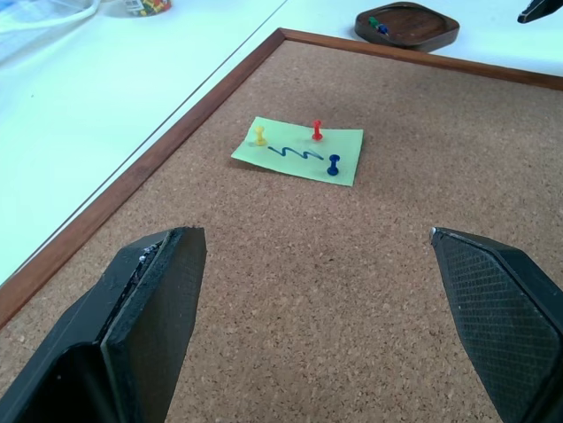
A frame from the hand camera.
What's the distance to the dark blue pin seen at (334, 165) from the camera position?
That's 0.223 meters.
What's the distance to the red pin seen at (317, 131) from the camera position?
That's 0.242 meters.
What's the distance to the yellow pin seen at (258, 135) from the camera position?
That's 0.248 meters.
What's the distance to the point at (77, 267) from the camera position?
That's 0.189 meters.
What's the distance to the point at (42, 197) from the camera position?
That's 0.229 meters.
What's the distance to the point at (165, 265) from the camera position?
That's 0.072 meters.
